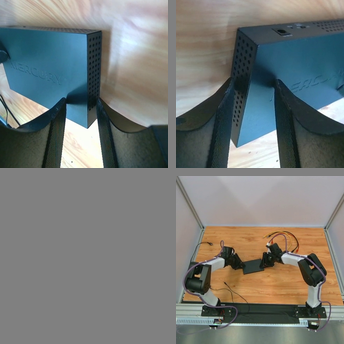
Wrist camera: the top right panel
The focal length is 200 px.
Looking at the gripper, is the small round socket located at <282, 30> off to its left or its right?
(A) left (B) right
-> (B) right
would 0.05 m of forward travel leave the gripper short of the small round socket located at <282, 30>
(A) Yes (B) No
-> (B) No
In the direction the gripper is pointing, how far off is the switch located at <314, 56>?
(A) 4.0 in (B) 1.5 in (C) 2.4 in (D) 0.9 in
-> (D) 0.9 in
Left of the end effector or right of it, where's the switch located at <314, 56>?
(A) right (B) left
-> (A) right
